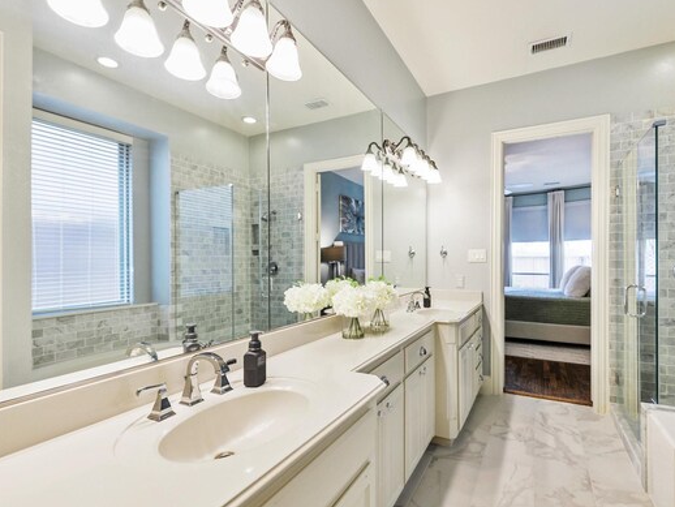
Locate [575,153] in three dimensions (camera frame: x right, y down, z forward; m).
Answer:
(3.33, -1.40, 4.45)

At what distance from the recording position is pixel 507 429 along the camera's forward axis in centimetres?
224

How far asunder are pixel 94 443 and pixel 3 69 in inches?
32.3

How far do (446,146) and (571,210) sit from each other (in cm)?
493

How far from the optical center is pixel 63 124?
0.89 meters

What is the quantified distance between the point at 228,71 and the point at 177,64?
0.21m

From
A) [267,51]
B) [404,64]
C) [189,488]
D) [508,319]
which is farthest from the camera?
[508,319]

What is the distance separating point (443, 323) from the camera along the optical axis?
2.00 metres

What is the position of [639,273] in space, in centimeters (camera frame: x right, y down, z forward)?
(201, 13, 208)

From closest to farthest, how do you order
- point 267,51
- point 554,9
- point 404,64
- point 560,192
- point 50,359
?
point 50,359
point 267,51
point 554,9
point 404,64
point 560,192

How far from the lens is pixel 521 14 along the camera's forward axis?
2.13m

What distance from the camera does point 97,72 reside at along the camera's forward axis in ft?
3.15

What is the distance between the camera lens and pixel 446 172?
3.11 m

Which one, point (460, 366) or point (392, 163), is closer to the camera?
point (460, 366)

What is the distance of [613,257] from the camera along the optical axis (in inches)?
94.2

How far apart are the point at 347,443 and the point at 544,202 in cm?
741

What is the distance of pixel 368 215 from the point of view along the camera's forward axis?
90.6 inches

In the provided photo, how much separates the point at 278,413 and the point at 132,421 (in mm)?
376

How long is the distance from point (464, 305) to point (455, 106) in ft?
6.02

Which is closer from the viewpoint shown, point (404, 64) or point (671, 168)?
point (671, 168)

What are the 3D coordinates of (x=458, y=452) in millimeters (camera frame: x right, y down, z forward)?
(747, 1221, 1996)

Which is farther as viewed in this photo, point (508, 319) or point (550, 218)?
point (550, 218)

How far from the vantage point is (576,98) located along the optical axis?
2.57m
